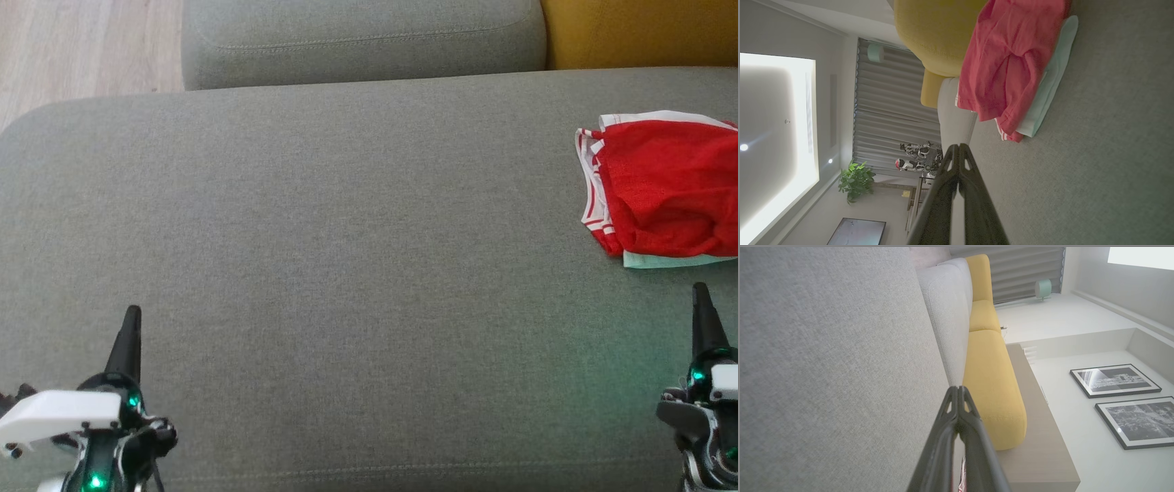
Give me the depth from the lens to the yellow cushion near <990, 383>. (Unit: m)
0.98
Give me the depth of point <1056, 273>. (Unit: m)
3.13
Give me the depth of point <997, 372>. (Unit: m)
1.06
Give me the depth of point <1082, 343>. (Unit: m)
1.91
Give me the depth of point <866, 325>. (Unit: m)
0.18
